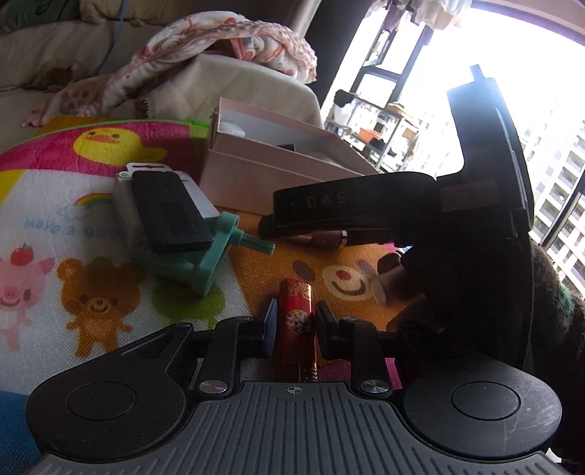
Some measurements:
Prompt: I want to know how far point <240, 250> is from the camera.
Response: Approximately 0.207 m

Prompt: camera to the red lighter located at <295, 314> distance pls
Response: Approximately 0.146 m

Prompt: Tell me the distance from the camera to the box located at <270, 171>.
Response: Approximately 0.233 m

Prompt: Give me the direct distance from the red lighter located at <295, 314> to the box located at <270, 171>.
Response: Approximately 0.134 m

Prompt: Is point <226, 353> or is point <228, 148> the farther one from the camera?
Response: Point <228, 148>

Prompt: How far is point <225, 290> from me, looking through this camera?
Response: Approximately 0.170 m

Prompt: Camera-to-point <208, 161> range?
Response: Approximately 0.213 m

